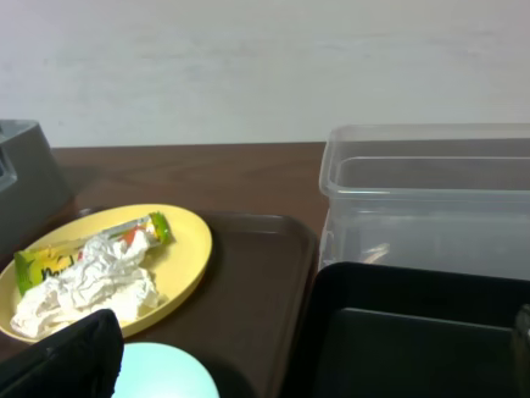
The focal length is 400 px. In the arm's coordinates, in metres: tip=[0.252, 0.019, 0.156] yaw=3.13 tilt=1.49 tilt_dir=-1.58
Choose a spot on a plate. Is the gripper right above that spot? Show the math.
Plate: at (178, 265)
Going straight down, the gripper lands: below the picture
Gap right in the picture ~ -0.136 m
Gap up in the picture ~ 0.226 m
Picture right, in the arm's axes = (cos(yaw), sin(yaw)) = (cos(3.13), sin(3.13)) = (-1.000, 0.012)
Picture up, in the arm's axes = (-sin(yaw), cos(yaw)) = (-0.012, -1.000)
Move = gap right * picture right + gap up * picture up = -0.136 * (-1.000, 0.012) + 0.226 * (-0.012, -1.000) = (0.133, -0.228) m
Goal = tip + move = (0.252, 0.019) + (0.133, -0.228) = (0.385, -0.209) m
Distance to move = sqrt(0.133**2 + (-0.228)**2) = 0.264 m
Lined up (within 0.02 m)? 0.264 >= 0.02, so no
